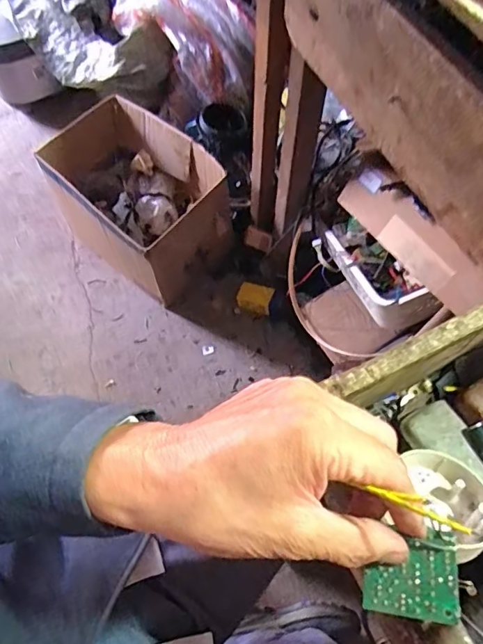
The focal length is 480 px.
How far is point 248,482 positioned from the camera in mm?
203

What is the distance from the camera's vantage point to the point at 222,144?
1.18 metres

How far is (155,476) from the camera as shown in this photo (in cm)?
21.6

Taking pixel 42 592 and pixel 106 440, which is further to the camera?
pixel 42 592

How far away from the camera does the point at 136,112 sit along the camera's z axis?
1067mm

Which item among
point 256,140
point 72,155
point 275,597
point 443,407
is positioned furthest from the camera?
point 72,155

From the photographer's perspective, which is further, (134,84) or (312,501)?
(134,84)

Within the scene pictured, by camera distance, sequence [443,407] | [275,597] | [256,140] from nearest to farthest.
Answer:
[443,407] < [275,597] < [256,140]

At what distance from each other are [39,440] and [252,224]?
96.9cm

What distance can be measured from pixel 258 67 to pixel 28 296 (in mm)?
740

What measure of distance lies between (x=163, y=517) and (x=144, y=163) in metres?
1.03

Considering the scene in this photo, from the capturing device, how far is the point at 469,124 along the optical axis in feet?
1.31

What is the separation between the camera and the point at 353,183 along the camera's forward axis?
807 millimetres

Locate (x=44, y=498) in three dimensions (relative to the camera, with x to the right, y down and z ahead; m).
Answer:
(-0.095, 0.085, 0.231)

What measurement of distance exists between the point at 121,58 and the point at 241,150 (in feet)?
1.16

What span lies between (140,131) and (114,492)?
1.00 meters

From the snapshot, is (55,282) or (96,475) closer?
(96,475)

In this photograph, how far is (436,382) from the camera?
37.7 centimetres

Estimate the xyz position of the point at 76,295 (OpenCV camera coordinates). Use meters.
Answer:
(-0.401, -0.065, 1.164)

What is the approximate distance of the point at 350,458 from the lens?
8.01 inches

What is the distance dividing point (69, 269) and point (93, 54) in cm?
53.5

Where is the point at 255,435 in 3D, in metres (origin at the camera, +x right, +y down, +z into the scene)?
(0.006, 0.049, 0.208)

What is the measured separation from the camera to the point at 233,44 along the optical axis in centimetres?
117.7
